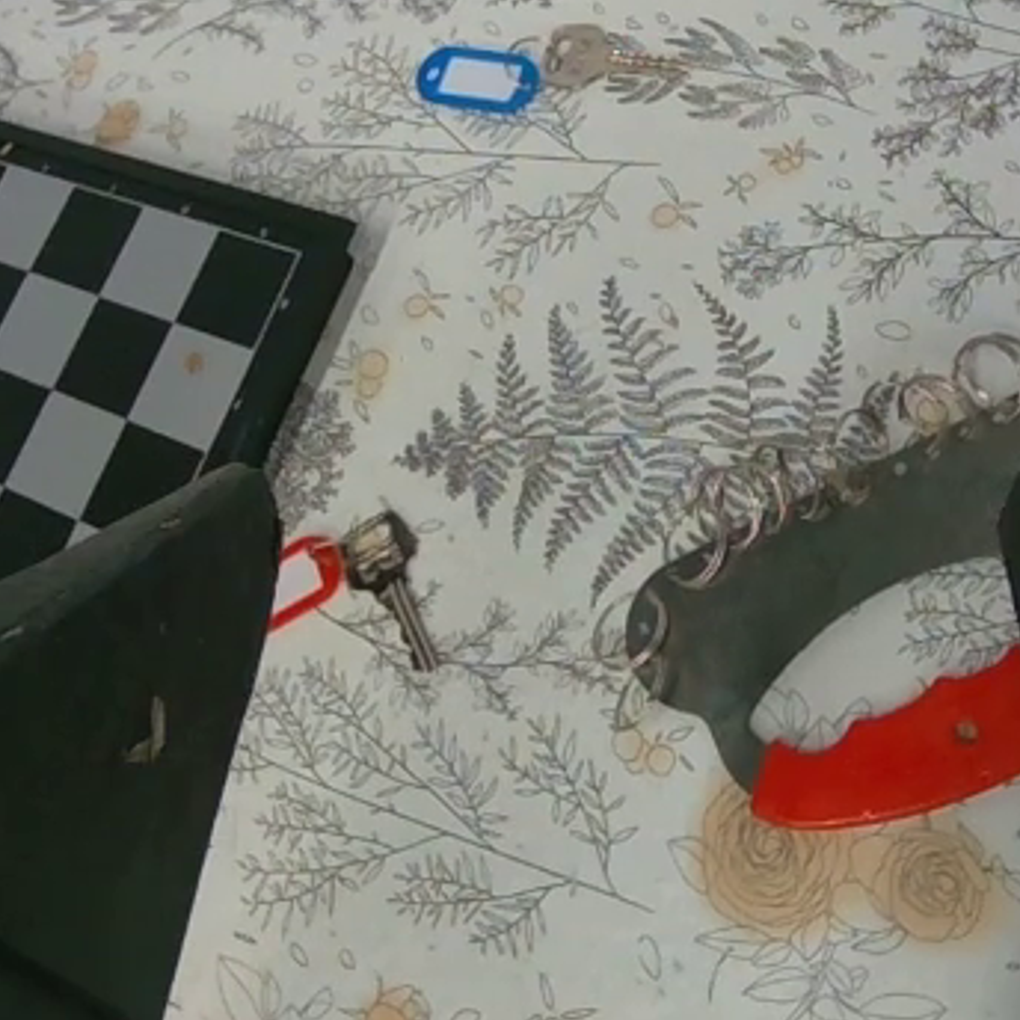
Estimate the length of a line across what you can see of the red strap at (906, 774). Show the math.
Physical size ≈ 2.4 cm
Edges: (883, 716), (921, 810)
Size in the image = √((921 - 883)² + (810 - 716)²) = 101 px
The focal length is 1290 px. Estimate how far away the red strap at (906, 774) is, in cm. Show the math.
Distance = focal length × physical size / size in the image = 1290 × 2.4 / 101 = 30.7 cm
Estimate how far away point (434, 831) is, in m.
0.365
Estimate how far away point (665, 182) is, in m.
0.413
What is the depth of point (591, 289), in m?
0.409
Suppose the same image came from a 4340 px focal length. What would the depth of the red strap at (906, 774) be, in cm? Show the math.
Distance = focal length × physical size / size in the image = 4340 × 2.4 / 101 = 103.1 cm
